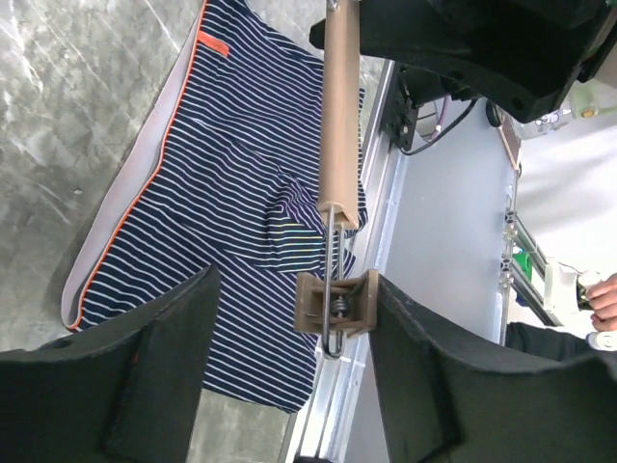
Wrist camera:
From the wrist camera, does the end clip at pixel 336,305 show up left or right of the gripper? Right.
What's the along-axis gap between the gripper tips and the underwear at pixel 223,174 (centimetres)? Round it. 17 cm.
am I lined up on the underwear at pixel 223,174 to within 4.9 cm
Return a boolean. False
Camera distance of the end clip at pixel 336,305 (centimetres)? Round it. 13 cm.
